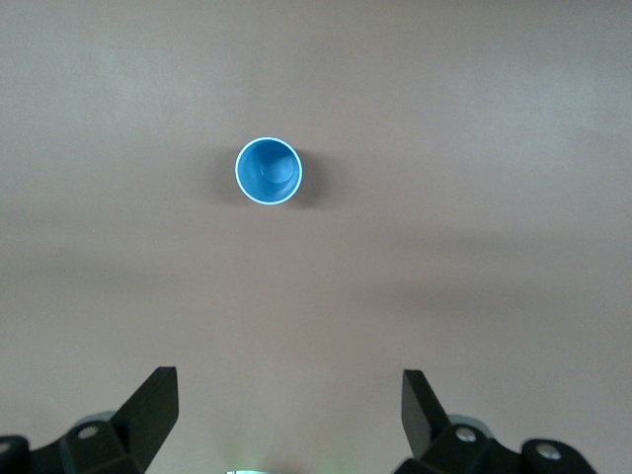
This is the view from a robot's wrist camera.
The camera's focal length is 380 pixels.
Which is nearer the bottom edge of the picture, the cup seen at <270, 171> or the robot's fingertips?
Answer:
The robot's fingertips.
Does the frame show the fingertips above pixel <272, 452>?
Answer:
Yes.
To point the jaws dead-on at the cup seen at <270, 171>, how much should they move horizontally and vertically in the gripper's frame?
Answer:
0.055 m to the left / 0.111 m up.
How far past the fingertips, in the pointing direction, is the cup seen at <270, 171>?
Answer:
0.399 m.
